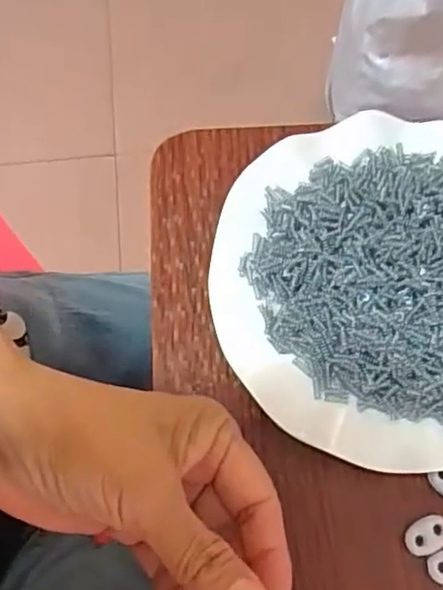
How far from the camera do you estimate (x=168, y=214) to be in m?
0.34

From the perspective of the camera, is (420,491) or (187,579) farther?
(420,491)

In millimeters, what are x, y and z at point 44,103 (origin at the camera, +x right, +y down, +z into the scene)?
(-554, -593, 1995)

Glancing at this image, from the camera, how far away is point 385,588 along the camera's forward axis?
26.0cm

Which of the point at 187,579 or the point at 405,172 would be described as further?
the point at 405,172

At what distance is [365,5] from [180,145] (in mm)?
442

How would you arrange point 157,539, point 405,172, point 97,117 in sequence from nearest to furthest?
point 157,539, point 405,172, point 97,117

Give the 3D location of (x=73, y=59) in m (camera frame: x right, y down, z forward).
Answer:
(-0.436, -0.689, 1.891)

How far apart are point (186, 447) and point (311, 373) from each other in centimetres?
9.3

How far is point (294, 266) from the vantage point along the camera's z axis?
30.5 cm

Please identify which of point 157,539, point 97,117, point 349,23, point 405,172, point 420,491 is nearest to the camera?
point 157,539

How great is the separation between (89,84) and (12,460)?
76.07 inches

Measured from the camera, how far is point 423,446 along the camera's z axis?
267 millimetres

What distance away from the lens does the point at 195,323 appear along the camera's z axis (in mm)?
318

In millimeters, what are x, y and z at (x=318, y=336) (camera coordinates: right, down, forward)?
(49, 22, 295)

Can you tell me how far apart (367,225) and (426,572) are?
0.570ft

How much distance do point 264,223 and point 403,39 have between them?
441 millimetres

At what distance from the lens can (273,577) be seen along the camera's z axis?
0.20 m

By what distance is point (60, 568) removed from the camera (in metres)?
0.38

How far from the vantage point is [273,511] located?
0.705 feet

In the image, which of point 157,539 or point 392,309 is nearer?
point 157,539

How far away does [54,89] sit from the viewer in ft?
6.40

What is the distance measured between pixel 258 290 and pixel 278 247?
1.00 inches
